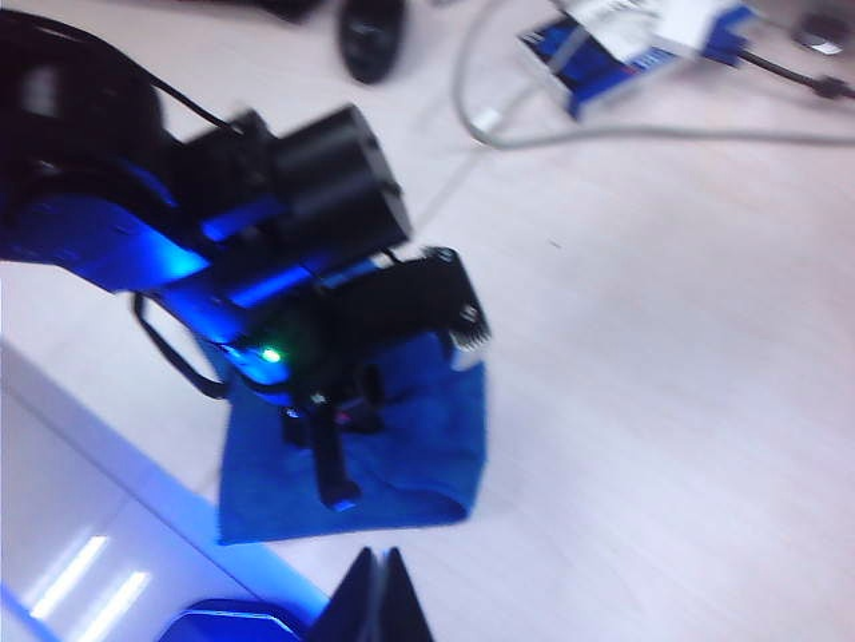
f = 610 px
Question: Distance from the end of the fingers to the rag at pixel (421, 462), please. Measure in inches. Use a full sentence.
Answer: Distance from the claw tips to the rag at pixel (421, 462) is estimated at 11.3 in.

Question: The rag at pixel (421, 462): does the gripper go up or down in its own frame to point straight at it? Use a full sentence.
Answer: In the gripper frame, pointing straight at the rag at pixel (421, 462) requires the gripper to move down.

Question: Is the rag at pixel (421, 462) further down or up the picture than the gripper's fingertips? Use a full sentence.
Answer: In the picture, the rag at pixel (421, 462) appears further up.

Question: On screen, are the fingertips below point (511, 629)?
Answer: No.

